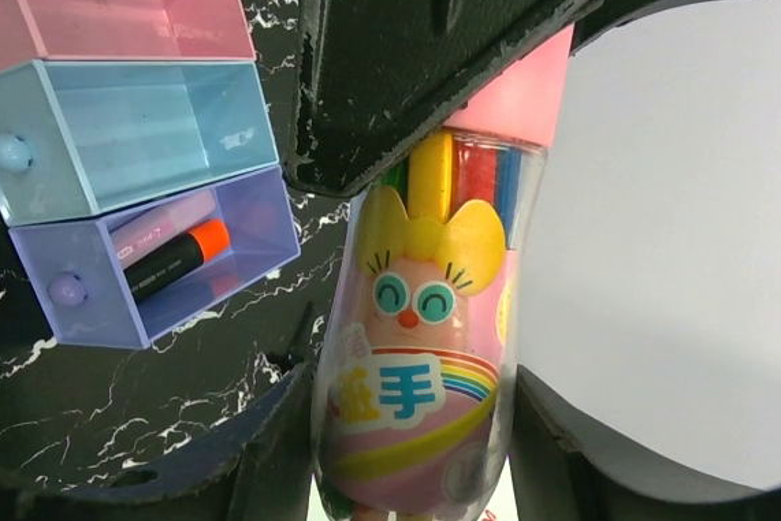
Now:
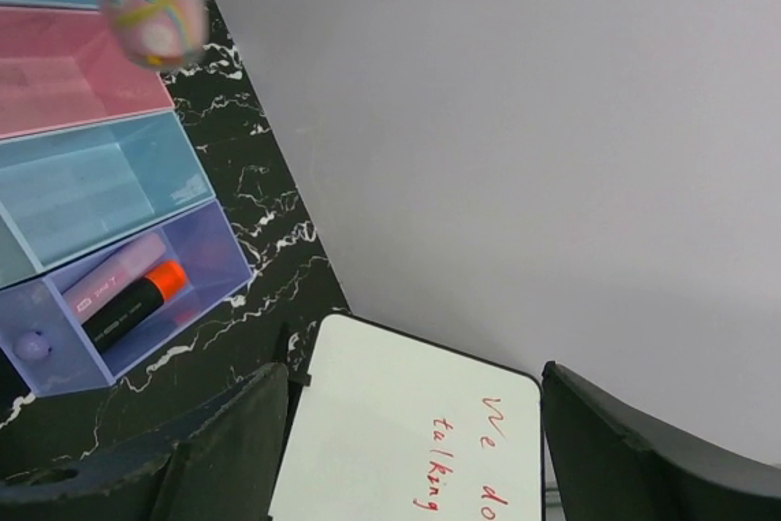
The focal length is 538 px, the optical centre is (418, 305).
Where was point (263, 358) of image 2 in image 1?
[286, 337]
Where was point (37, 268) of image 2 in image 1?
[93, 209]
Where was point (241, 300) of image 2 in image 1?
[276, 272]
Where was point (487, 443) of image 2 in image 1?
hidden
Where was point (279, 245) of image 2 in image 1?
[322, 222]
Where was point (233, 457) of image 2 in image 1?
on the gripper
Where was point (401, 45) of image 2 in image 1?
hidden
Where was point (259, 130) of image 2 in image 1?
hidden
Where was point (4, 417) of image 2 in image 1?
[22, 359]
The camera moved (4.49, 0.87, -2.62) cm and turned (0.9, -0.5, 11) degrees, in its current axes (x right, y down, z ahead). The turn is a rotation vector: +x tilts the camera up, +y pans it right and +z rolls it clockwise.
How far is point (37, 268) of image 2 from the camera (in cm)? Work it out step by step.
Same point in image 1: (93, 209)
Lens distortion: small
Without the rotation = (93, 209) rotated by (-0.9, 0.5, -11) degrees = (88, 281)
Parallax in x = 88 - 37 = 51 px
Pixels from centre = 88 - 418 = -330 px
Depth = (focal length * move right - pixels from centre * move ahead) / parallax = (538 * 4.49 - (-330) * (-2.62)) / 51 = (2415.62 - 864.6) / 51 = 1551.02 / 51 = 30.4 cm
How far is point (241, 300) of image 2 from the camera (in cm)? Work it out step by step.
Same point in image 1: (276, 272)
Lens distortion: small
Without the rotation = (276, 272) rotated by (-0.9, 0.5, -11) degrees = (278, 308)
Parallax in x = 278 - 241 = 37 px
Pixels from centre = 278 - 418 = -140 px
Depth = (focal length * move right - pixels from centre * move ahead) / parallax = (538 * 4.49 - (-140) * (-2.62)) / 37 = (2415.62 - 366.8) / 37 = 2048.82 / 37 = 55.4 cm
